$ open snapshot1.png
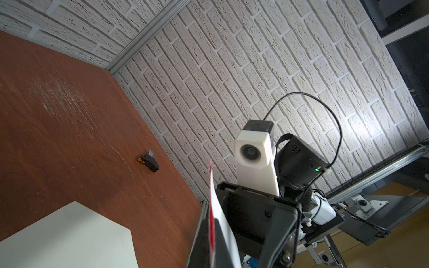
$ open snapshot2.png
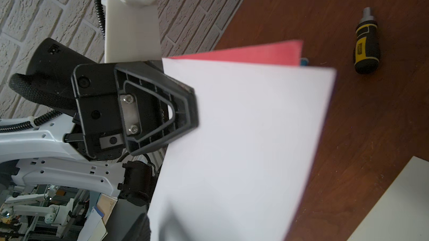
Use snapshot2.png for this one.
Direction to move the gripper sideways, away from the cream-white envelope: left.
